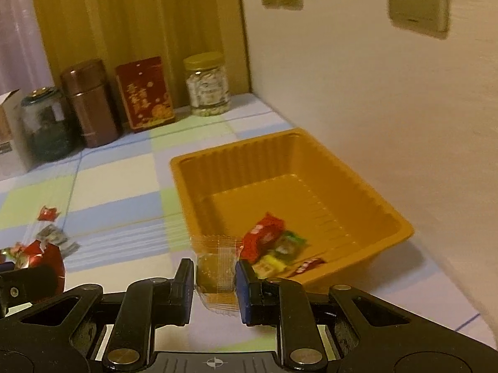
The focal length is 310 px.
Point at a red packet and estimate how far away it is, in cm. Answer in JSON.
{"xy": [142, 85], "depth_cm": 65.5}
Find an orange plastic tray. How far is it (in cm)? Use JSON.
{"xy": [285, 175], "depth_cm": 48.3}
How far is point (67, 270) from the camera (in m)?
0.38
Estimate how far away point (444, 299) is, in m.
0.25
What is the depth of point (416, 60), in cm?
25.9
